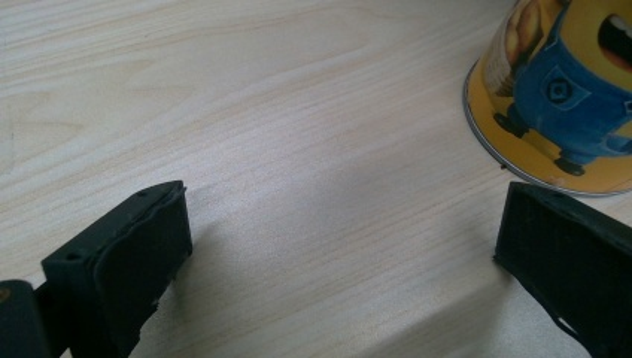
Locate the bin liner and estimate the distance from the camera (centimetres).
The camera can't see the bin liner from here.
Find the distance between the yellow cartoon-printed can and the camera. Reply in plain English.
About 8.1 cm.
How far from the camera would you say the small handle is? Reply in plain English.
This image doesn't seem to have a small handle in it.
